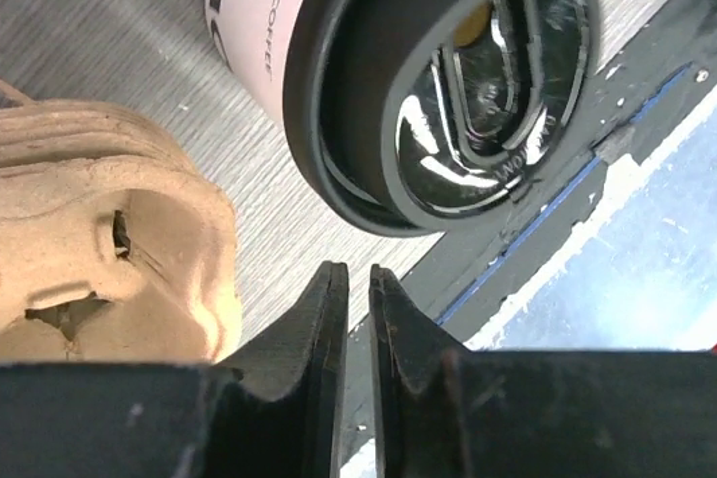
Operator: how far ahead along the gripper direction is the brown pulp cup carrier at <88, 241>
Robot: 0.026 m
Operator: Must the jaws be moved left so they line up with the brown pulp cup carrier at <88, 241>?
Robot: Yes
